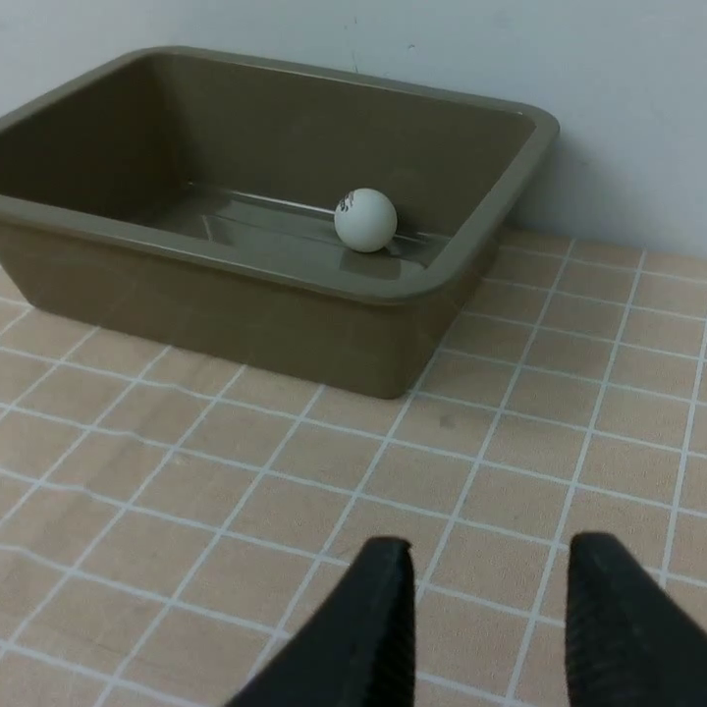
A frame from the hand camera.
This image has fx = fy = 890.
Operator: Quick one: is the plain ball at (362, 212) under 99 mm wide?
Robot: yes
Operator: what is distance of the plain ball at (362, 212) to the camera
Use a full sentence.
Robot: The plain ball at (362, 212) appears at a camera distance of 554 mm.
